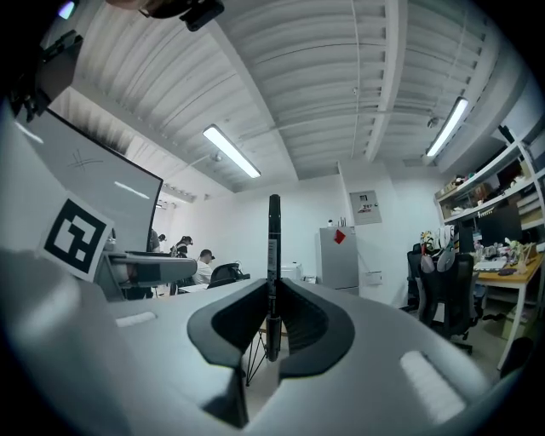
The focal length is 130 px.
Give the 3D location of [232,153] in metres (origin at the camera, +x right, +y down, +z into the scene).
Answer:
(-0.577, -0.861, 1.623)

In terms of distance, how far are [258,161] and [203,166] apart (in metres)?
1.190

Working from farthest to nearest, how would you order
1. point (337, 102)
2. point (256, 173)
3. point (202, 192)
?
point (202, 192), point (256, 173), point (337, 102)

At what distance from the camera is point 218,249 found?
10.046 feet

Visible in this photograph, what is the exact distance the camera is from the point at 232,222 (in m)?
3.086

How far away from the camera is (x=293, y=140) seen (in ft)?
6.311

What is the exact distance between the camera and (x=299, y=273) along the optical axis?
158.8 cm

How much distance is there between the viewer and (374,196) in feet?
6.097

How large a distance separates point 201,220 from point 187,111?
9.770 ft

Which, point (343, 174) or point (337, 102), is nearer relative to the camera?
point (337, 102)

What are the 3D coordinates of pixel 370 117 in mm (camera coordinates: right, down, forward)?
(1363, -1408, 1294)

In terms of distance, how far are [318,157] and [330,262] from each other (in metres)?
1.882

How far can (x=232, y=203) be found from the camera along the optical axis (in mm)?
3275

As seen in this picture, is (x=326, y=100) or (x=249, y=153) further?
(x=249, y=153)

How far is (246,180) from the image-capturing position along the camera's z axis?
10.233 feet

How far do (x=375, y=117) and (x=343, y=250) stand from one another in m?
1.964

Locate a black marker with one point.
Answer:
(274, 248)

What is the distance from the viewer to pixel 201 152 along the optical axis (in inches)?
80.71
